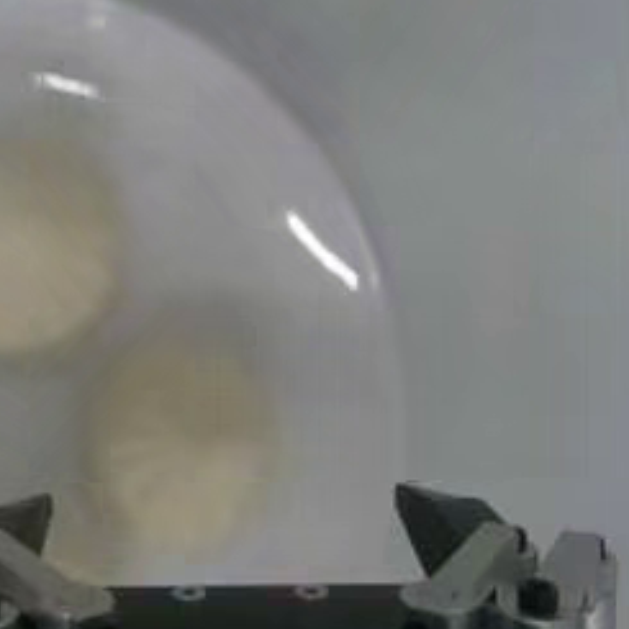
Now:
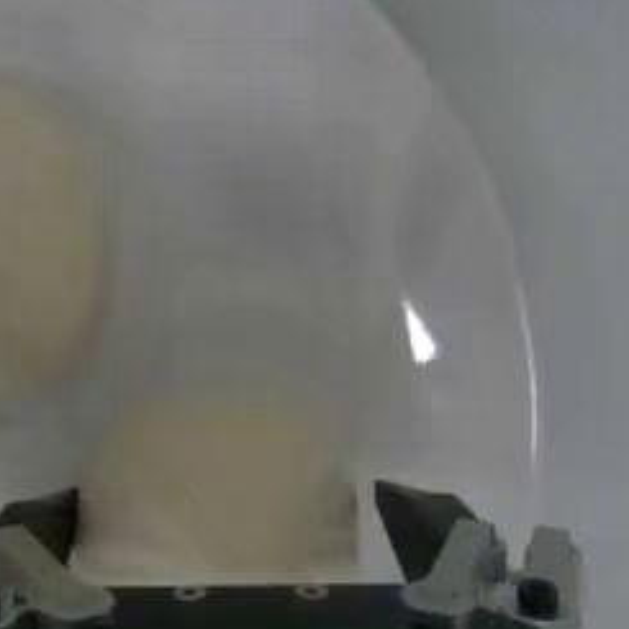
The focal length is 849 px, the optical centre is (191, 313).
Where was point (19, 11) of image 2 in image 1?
[62, 98]
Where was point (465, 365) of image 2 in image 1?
[348, 320]
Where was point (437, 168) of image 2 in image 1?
[320, 192]
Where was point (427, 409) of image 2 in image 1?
[327, 350]
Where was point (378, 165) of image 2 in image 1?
[284, 192]
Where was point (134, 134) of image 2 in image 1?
[133, 174]
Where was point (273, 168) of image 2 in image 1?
[219, 195]
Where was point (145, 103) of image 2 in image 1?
[139, 155]
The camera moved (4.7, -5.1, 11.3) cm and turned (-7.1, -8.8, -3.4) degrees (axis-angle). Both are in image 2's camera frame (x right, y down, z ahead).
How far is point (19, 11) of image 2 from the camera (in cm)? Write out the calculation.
In image 1: (62, 98)
Lens distortion: small
Corrected for the turn = (62, 98) rotated by (7.1, 8.8, 3.4) degrees = (207, -19)
Parallax in x = 207 − 19 = 188 px
Pixels from centre = 207 − 191 = 16 px
Depth = (focal length × move right − pixels from centre × move ahead) / parallax = (849 × 4.7 − 16 × 11.3) / 188 = (3990.3 − 180.8) / 188 = 3809.5 / 188 = 20.3 cm
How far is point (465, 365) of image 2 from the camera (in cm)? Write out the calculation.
In image 1: (348, 320)
Lens distortion: small
Corrected for the turn = (348, 320) rotated by (7.1, 8.8, 3.4) degrees = (492, 226)
Parallax in y = 226 − 365 = -139 px
Pixels from centre = 226 − 313 = -87 px
Depth = (focal length × move down − pixels from centre × move ahead) / parallax = (849 × (-5.1) − (-87) × 11.3) / (-139) = (-4329.9 − (-983.1)) / (-139) = -3346.8 / (-139) = 24.1 cm
